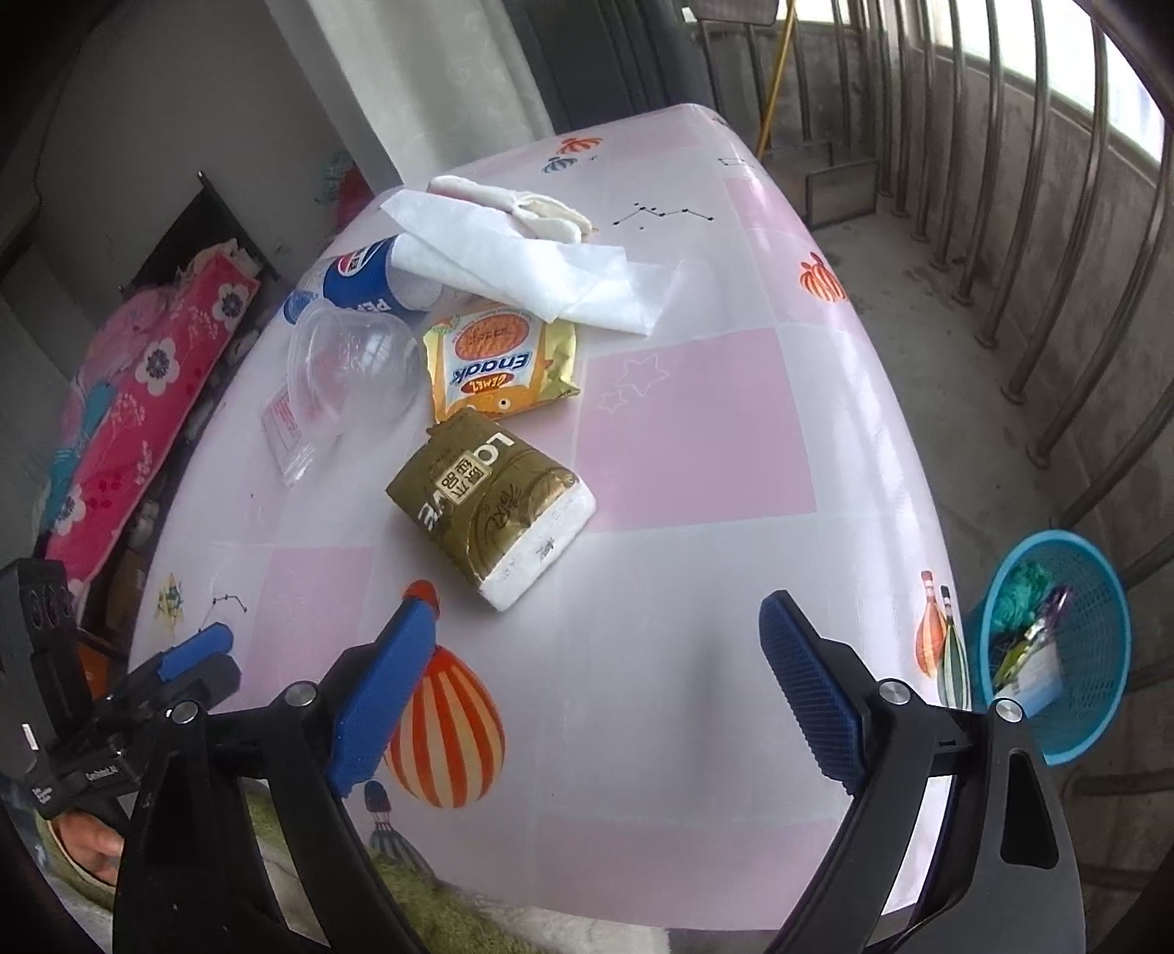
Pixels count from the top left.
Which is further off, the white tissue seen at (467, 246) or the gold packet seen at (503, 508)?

the white tissue

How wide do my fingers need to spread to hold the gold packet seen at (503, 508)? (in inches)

Best guess: 2.0 in.

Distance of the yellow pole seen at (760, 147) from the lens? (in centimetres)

It's 98.5 cm away.

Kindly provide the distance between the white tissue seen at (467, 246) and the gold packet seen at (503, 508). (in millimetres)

~157 mm

